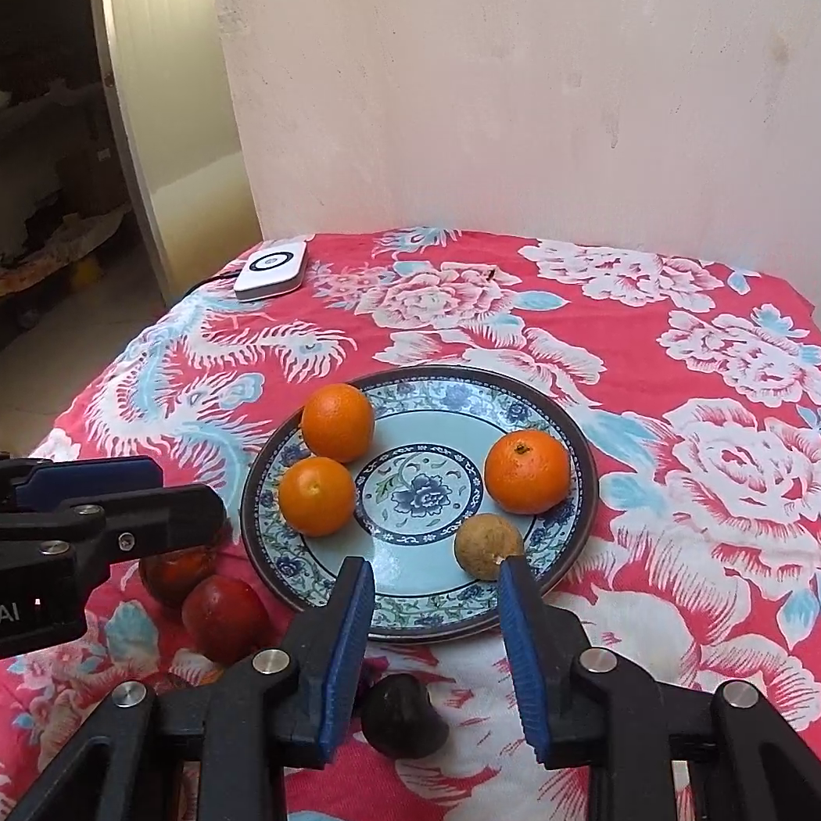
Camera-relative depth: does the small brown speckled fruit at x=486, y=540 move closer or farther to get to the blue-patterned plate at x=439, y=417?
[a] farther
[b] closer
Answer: [a] farther
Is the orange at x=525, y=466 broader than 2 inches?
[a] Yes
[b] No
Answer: [b] No
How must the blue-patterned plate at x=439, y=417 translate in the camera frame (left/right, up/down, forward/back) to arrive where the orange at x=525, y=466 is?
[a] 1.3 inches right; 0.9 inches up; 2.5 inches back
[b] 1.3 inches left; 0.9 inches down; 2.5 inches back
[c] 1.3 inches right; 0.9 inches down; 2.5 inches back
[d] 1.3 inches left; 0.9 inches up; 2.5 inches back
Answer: [c] 1.3 inches right; 0.9 inches down; 2.5 inches back
